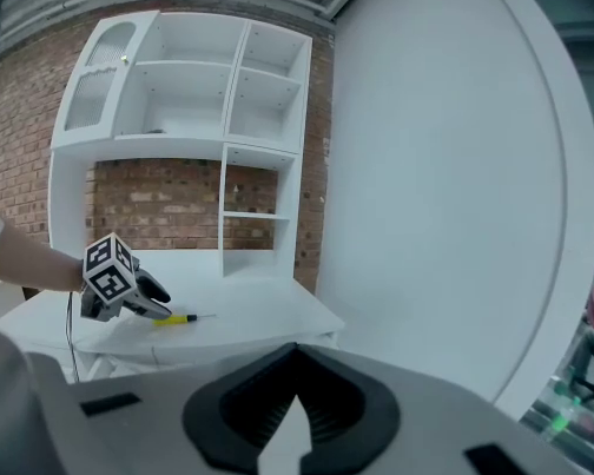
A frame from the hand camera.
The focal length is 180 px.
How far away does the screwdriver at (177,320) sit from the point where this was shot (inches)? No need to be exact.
About 13 in.
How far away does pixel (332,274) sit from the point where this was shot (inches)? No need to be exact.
About 38 in.
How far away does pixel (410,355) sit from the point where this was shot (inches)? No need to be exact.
About 19 in.
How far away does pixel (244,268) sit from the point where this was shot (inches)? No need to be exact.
About 30 in.
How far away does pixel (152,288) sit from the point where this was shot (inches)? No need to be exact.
About 13 in.
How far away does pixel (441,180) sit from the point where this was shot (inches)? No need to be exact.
About 18 in.
